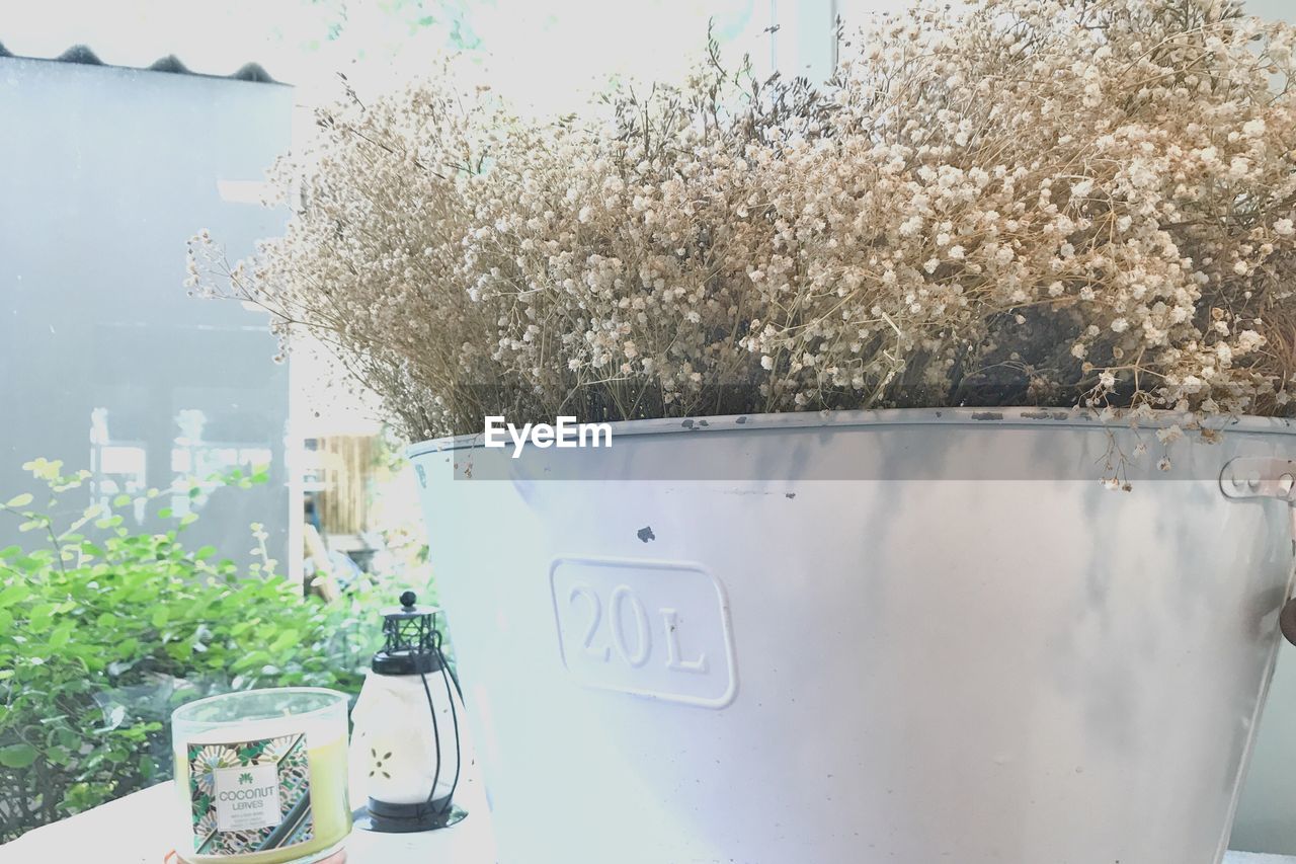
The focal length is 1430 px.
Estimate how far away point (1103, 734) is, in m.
0.576
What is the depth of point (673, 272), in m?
0.589
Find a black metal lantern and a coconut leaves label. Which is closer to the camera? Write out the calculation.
Black metal lantern: pixel (408, 726), depth ≈ 84.6 cm
Coconut leaves label: pixel (250, 795), depth ≈ 70.8 cm
Compare the depths: 70.8 < 84.6
Answer: coconut leaves label
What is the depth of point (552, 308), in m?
0.632
